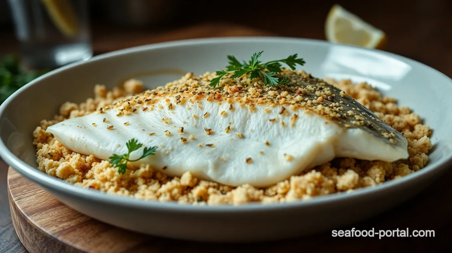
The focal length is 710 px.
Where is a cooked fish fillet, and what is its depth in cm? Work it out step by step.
Pixel: (237, 127)
Opposite edges: (50, 127), (405, 138)
Size in pixels = sqrt((405 - 50)^2 + (138 - 127)^2) = 355 px
Real size ≈ 17.1 cm
Distance from the camera = focal length * real size / size in pixels = 710 * 17.1 / 355 = 34.2 cm
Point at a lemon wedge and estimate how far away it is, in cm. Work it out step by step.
Pixel: (352, 30)
Opposite edges: (326, 19), (385, 43)
Size in pixels = sqrt((385 - 326)^2 + (43 - 19)^2) = 64 px
Real size ≈ 5.0 cm
Distance from the camera = focal length * real size / size in pixels = 710 * 5.0 / 64 = 55.5 cm
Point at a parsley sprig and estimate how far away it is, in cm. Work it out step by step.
Pixel: (258, 69)
Opposite edges: (216, 72), (305, 62)
Size in pixels = sqrt((305 - 216)^2 + (72 - 62)^2) = 90 px
Real size ≈ 4.7 cm
Distance from the camera = focal length * real size / size in pixels = 710 * 4.7 / 90 = 37.1 cm
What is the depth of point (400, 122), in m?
0.386
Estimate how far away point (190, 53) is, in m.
0.477
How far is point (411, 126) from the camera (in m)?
0.387
